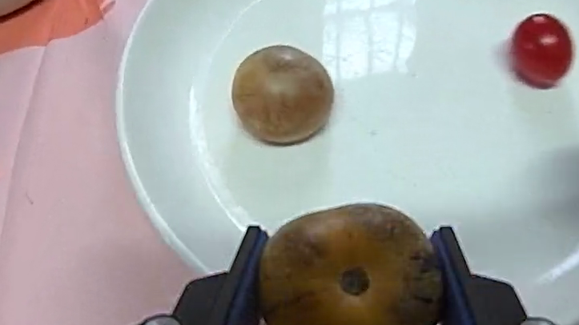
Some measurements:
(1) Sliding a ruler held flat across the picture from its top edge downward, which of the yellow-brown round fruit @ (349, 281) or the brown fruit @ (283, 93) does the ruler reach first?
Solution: the brown fruit
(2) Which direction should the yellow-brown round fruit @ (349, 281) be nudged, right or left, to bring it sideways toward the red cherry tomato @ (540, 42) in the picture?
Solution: right
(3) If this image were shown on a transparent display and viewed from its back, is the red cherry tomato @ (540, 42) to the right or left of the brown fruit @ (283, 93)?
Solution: left
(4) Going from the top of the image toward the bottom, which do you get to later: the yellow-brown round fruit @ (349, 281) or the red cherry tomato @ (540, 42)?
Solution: the yellow-brown round fruit
